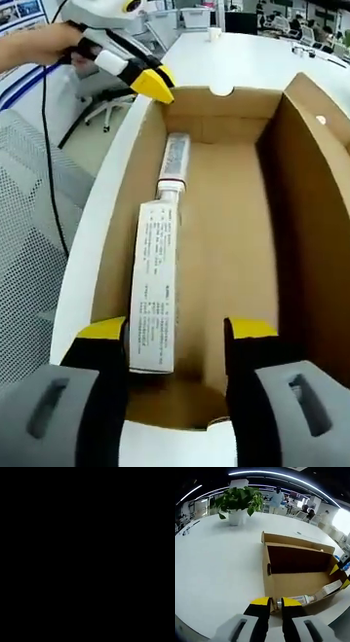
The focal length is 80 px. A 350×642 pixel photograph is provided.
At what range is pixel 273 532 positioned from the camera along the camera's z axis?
0.48m

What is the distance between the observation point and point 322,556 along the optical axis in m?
0.23

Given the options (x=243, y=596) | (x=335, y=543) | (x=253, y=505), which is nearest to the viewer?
(x=243, y=596)

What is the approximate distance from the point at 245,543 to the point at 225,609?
0.916ft

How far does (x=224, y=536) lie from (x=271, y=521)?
456 mm

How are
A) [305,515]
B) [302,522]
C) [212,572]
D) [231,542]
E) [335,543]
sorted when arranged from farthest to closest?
[305,515], [302,522], [335,543], [231,542], [212,572]

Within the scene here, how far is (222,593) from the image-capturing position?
0.571ft

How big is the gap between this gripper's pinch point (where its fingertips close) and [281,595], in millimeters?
87

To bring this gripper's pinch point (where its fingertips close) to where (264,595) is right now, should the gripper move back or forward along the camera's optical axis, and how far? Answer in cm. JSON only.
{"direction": "forward", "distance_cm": 6.7}

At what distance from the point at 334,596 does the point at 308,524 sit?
1.04 m

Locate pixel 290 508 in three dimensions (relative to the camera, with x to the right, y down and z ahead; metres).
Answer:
(1.079, -1.967, 2.666)

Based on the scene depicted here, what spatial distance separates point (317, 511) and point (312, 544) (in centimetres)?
581.1

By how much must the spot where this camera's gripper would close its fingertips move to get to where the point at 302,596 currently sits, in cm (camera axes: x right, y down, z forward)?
(7.8, 4.5, 3.7)

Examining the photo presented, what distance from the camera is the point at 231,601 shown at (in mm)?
161

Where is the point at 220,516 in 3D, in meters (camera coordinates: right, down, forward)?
(-0.340, -0.295, 0.483)

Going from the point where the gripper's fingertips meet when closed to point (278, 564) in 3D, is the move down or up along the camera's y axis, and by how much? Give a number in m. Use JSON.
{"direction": "up", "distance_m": 0.030}

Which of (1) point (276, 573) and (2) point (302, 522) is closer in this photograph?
(1) point (276, 573)

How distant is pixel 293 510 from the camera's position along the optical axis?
2.58m

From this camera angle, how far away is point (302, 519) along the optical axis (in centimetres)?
217.5

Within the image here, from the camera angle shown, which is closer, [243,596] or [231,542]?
[243,596]

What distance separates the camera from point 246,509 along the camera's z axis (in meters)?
0.44

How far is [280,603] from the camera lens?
0.14 meters

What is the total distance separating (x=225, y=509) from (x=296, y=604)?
599 mm

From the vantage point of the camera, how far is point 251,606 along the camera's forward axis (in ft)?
0.23

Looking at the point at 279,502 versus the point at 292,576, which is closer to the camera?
the point at 292,576

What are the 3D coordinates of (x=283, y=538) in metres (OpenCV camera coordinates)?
(0.097, -0.076, 0.350)

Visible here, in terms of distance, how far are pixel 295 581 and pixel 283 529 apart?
43.0 cm
